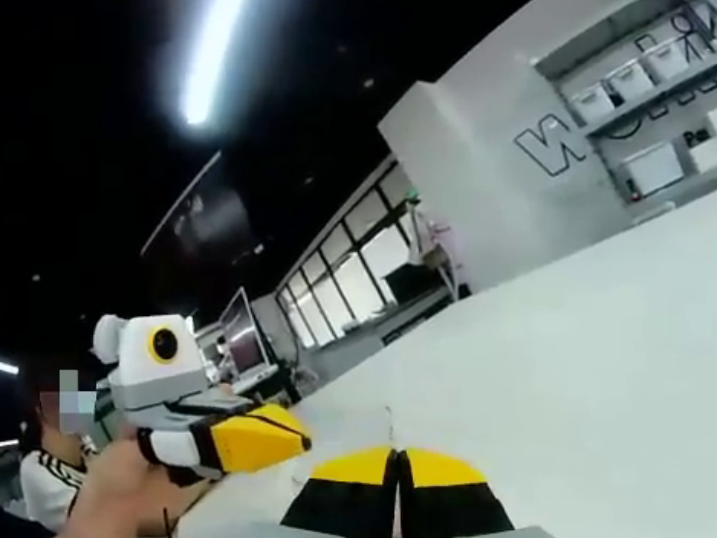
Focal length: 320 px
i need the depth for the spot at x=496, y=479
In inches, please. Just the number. 7.0
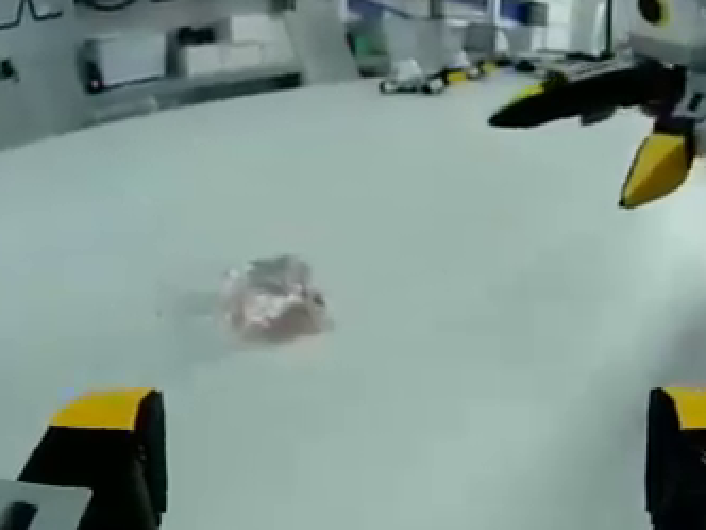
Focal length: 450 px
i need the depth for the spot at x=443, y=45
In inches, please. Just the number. 110.5
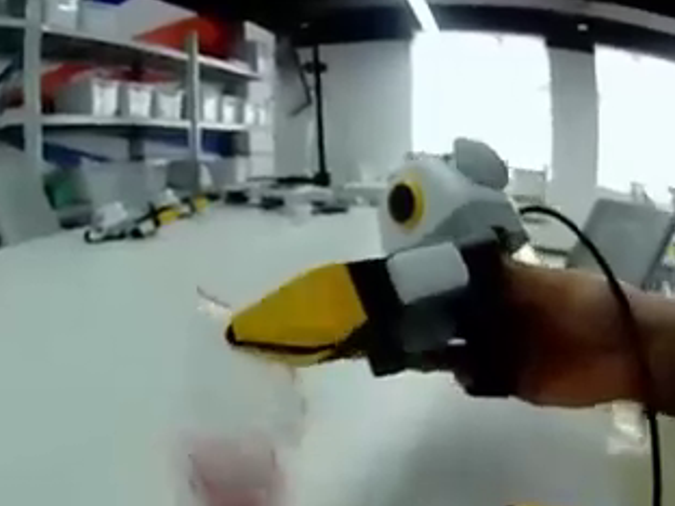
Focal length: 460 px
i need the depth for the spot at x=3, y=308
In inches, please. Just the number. 19.0
